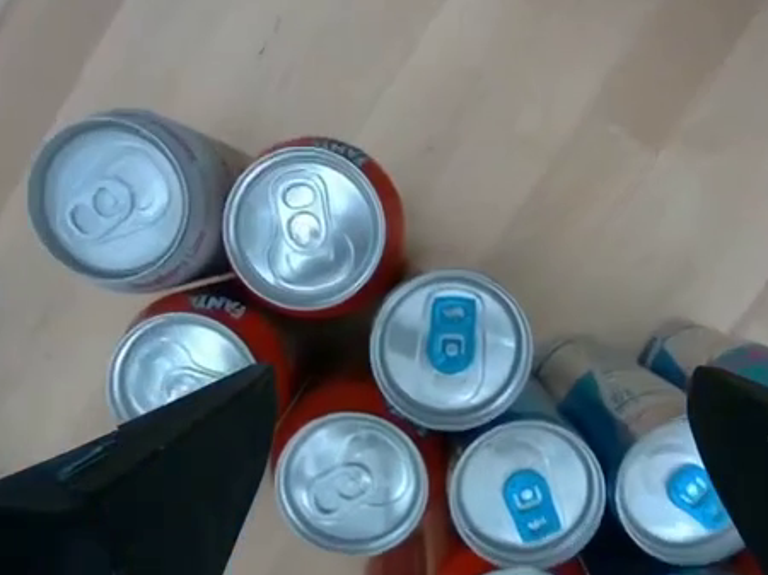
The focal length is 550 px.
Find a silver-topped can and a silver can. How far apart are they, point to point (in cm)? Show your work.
Silver-topped can: pixel (673, 514), depth ≈ 18.7 cm
Silver can: pixel (453, 348), depth ≈ 17.8 cm
Gap across the image ≈ 9.5 cm
Depth gap = 18.7 - 17.8 = 0.9 cm
Straight-line distance = sqrt(gap across the image^2 + depth gap^2) = sqrt(9.5^2 + 0.9^2) = 9.5 cm
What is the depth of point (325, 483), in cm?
19.3
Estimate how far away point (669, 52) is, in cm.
30.1
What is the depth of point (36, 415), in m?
0.314
